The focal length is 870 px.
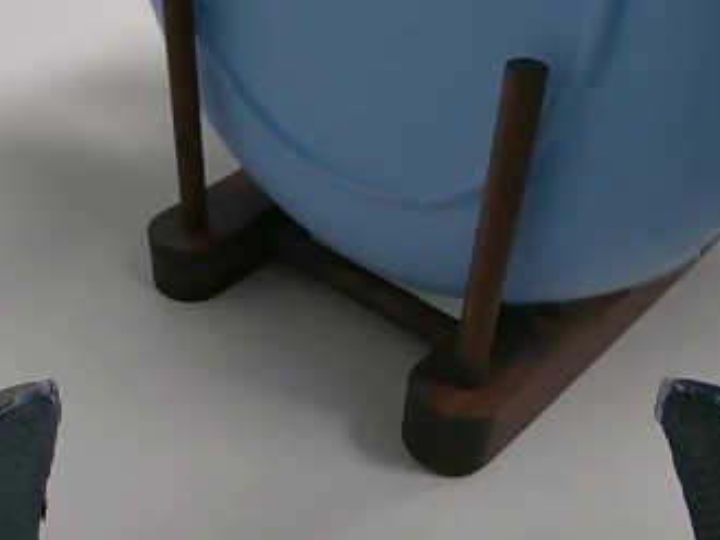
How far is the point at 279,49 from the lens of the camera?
201 millimetres

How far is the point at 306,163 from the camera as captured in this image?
21.1cm

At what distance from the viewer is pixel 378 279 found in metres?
0.239

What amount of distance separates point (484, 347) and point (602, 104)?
0.196 ft

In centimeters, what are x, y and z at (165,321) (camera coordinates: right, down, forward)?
(-5.4, 1.4, 23.8)

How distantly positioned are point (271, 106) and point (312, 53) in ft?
0.071

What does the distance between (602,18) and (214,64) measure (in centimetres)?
10.4

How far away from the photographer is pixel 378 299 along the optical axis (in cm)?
23.6

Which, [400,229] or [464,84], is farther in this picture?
[400,229]

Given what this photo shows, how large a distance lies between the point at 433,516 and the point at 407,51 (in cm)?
9.9

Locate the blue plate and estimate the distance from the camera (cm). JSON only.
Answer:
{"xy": [499, 5], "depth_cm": 15.9}

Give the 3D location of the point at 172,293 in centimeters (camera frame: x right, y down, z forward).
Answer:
(-5.4, 0.7, 24.5)

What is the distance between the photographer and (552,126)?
0.531 ft

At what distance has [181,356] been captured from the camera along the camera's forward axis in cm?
22.7

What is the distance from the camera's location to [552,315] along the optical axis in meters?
0.222

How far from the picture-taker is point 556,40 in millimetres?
154

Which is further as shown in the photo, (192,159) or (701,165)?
(192,159)

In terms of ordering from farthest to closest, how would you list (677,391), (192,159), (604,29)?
(192,159), (604,29), (677,391)
